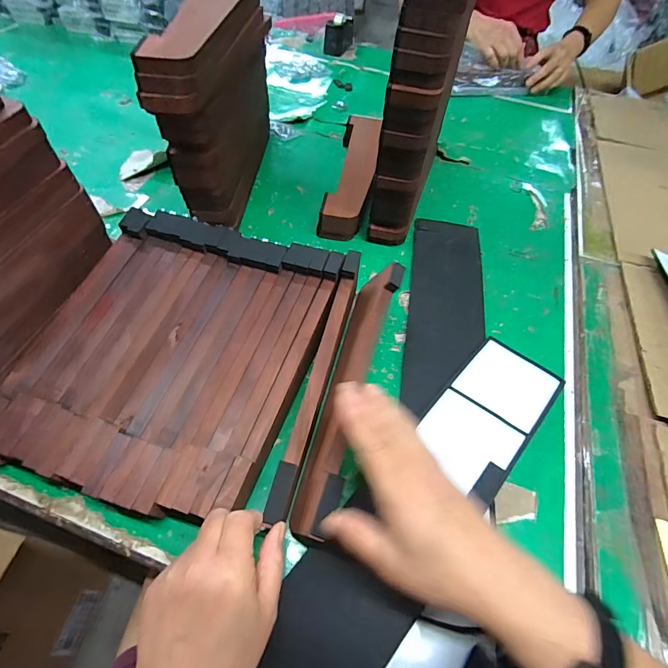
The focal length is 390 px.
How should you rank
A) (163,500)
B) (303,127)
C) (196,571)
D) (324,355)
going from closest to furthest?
(196,571)
(163,500)
(324,355)
(303,127)

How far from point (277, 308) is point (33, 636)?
30.02 inches

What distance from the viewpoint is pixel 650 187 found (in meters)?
0.744

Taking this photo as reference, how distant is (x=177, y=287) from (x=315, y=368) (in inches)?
7.31

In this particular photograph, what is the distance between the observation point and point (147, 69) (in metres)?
0.374

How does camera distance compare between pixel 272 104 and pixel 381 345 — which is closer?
pixel 381 345

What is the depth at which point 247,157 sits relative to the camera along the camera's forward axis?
23.99 inches

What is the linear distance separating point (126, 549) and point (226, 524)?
0.132m

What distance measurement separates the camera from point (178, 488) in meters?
0.325

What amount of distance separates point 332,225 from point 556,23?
156.5 centimetres

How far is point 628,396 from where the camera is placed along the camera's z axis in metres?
0.458

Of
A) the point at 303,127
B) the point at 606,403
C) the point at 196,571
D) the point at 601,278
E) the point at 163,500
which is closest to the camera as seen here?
the point at 196,571

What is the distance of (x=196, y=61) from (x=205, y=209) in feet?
0.583

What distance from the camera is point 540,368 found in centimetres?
46.5

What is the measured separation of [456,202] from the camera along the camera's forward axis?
2.174 feet

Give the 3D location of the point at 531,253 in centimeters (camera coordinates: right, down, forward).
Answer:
(30.3, -12.4, 60.1)

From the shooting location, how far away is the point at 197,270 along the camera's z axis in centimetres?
45.1

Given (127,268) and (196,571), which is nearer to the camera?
(196,571)

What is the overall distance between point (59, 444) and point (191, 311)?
0.556ft

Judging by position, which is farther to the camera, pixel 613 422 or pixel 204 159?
pixel 204 159

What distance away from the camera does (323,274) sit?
44.2 cm

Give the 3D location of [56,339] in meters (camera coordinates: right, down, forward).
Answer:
(-0.285, 0.006, 0.401)

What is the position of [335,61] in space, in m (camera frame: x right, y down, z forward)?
(0.004, -0.685, 0.982)
